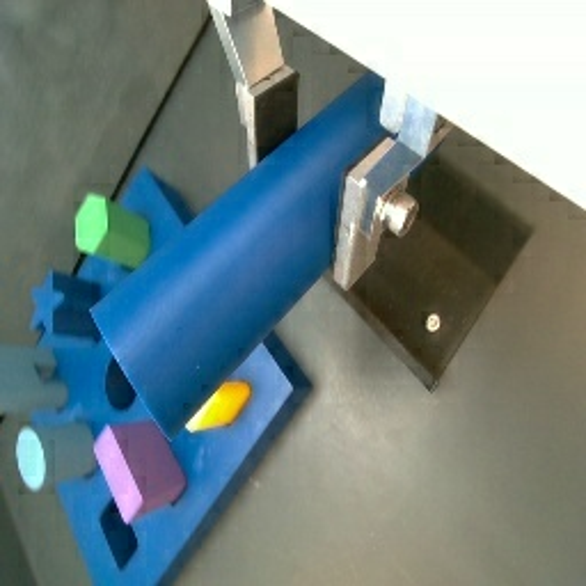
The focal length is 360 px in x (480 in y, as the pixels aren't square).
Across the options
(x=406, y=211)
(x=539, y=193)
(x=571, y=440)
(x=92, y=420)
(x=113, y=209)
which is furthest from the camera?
(x=92, y=420)

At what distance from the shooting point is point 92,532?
1.065 feet

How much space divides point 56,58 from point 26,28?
29 millimetres

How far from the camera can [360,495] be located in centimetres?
29.0

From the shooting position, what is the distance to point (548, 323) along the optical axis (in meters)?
0.26

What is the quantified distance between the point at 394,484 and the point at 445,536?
0.142 feet

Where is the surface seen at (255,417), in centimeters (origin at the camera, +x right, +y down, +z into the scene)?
(-2.4, 7.1, 27.9)

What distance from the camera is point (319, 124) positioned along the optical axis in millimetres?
145

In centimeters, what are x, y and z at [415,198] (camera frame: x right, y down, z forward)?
(10.5, -5.9, 28.9)

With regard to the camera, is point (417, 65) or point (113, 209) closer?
point (417, 65)

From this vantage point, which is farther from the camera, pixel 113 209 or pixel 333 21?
pixel 113 209

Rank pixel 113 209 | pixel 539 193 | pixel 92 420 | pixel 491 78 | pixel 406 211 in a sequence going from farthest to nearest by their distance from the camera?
pixel 92 420
pixel 113 209
pixel 539 193
pixel 406 211
pixel 491 78

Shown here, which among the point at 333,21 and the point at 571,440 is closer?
the point at 333,21

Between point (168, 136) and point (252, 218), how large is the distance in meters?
0.34

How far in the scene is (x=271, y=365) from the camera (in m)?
0.28

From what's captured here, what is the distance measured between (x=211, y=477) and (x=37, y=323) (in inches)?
7.24

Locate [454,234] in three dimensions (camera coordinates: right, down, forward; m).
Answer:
(0.130, -0.035, 0.276)

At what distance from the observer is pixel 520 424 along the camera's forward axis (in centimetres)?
25.5

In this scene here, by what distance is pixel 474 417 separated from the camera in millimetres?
266

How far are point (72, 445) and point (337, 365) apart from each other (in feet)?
0.79

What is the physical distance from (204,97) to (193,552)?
0.35m

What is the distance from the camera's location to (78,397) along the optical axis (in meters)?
0.35

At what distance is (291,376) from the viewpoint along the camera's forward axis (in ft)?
0.94
